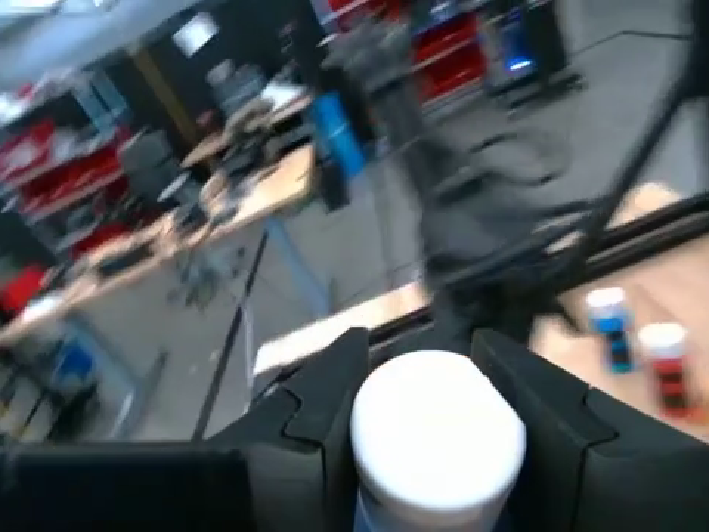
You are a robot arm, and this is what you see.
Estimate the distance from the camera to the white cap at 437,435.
0.2 feet
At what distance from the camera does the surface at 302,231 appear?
12.7 feet
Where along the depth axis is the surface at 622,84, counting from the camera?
10.8 feet
